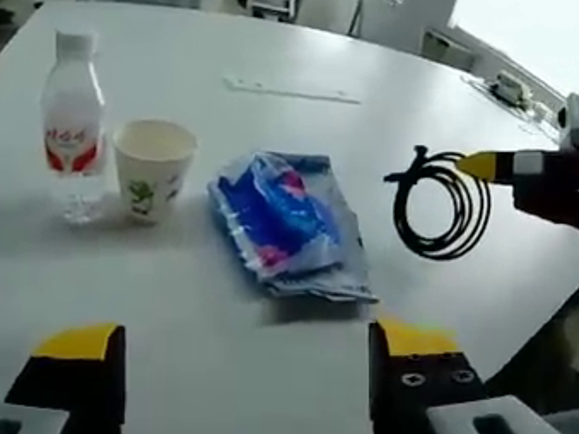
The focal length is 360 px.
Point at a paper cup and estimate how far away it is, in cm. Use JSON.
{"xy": [152, 170], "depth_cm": 28.8}
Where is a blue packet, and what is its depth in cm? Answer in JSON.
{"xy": [282, 221], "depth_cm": 32.9}
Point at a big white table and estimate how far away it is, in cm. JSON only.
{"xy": [255, 361], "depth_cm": 24.8}
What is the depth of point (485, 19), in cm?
229.4
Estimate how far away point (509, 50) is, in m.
2.147
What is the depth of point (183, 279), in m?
0.294
